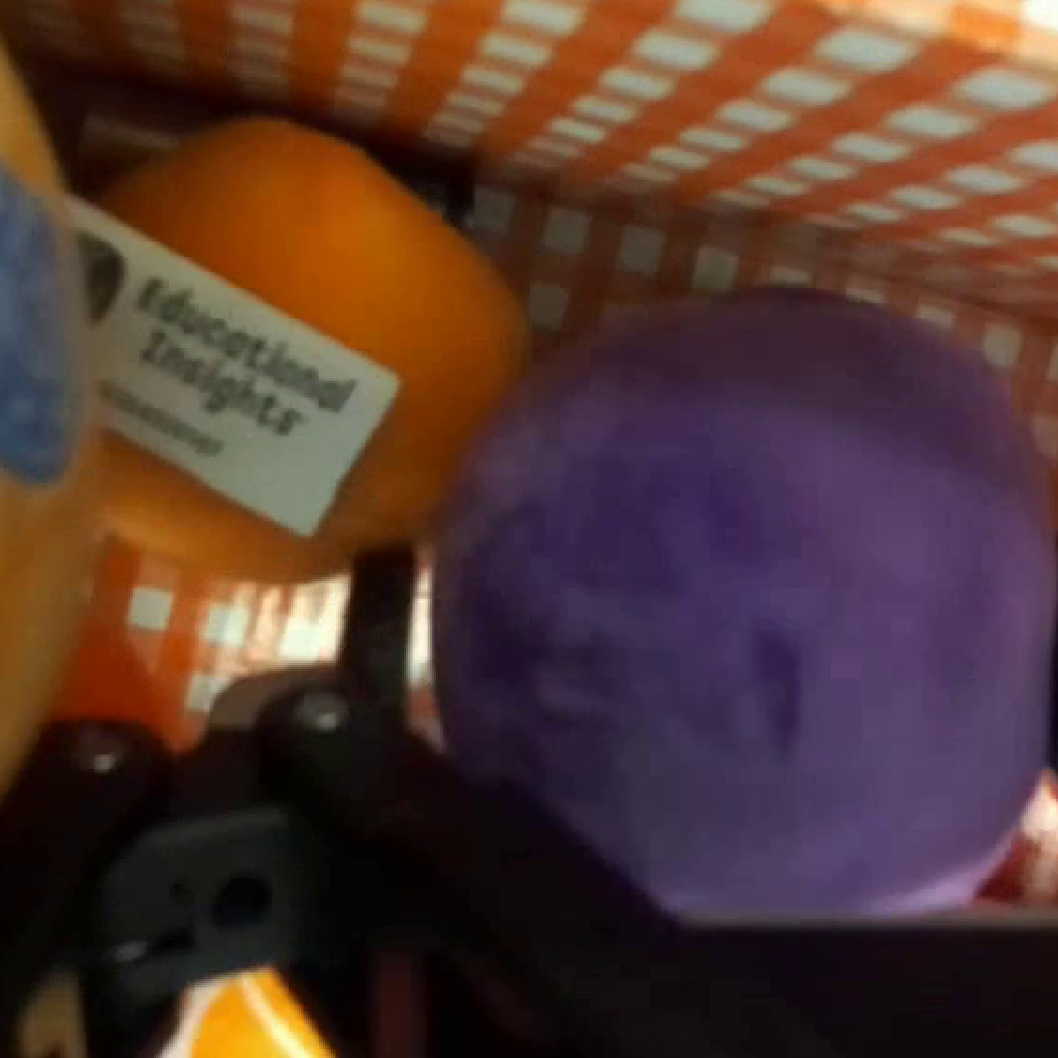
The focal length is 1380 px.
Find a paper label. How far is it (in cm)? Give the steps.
Position in the image: (235, 391)
Edge pixels: (151, 451), (240, 290)
Size in pixels = √((240 − 151)² + (451 − 290)²) = 184 px
True size ≈ 1.8 cm
Distance from the camera = focal length × true size ÷ size in pixels = 1380 × 1.8 ÷ 184 = 13.5 cm
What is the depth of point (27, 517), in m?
0.086
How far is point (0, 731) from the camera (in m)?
0.091
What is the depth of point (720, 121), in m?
0.119
